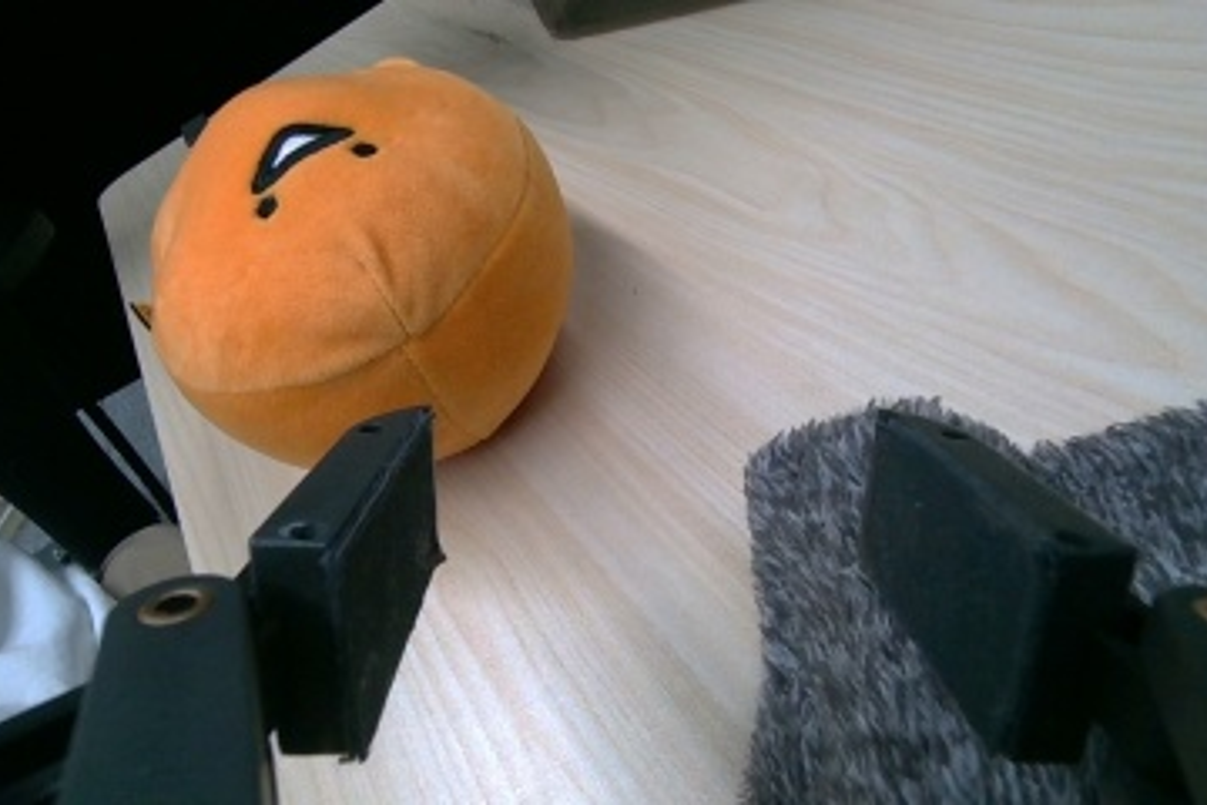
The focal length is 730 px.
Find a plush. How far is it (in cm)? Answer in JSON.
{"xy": [360, 236], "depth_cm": 16.5}
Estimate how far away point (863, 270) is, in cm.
22.0
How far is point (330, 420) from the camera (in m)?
0.179
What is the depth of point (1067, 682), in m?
0.067
